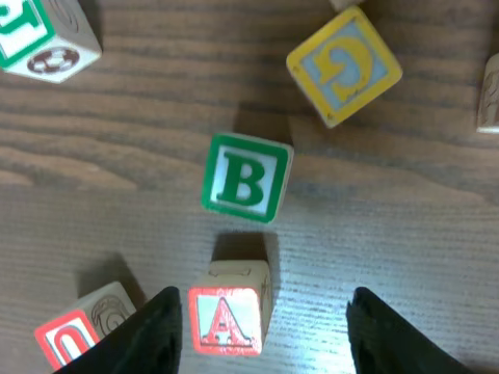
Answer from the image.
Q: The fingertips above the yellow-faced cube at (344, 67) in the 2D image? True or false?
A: False.
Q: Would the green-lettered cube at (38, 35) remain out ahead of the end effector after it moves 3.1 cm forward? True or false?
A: True.
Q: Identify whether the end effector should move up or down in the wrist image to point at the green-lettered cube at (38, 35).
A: Go up to aim at the green-lettered cube at (38, 35).
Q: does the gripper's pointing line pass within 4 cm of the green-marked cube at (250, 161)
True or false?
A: True.
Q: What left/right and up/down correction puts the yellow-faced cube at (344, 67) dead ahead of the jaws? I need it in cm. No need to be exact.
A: Go 3 cm to the right and 6 cm up.
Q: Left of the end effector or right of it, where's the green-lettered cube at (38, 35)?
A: Pretty sure it's left.
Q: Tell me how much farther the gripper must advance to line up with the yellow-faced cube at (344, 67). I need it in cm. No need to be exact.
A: About 5 cm along the axis.
